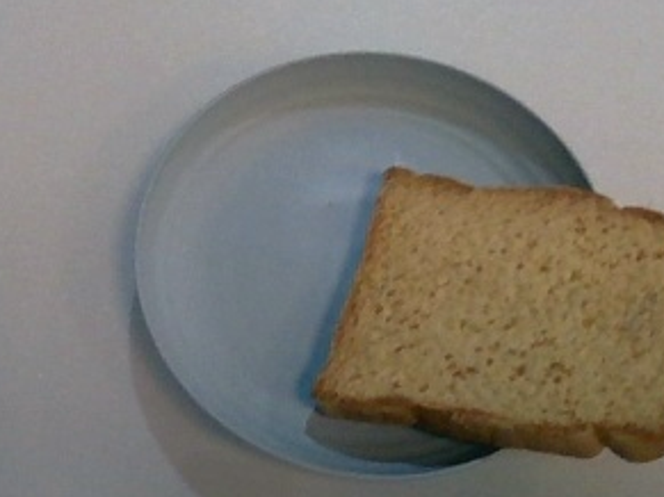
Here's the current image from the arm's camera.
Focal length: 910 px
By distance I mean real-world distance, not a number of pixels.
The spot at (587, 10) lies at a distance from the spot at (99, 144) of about 10.0 inches.
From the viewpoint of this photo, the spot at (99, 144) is 16.8 inches away.
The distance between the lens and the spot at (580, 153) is 17.0 inches.
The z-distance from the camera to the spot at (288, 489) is 13.6 inches.
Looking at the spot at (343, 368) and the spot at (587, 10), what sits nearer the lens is the spot at (343, 368).
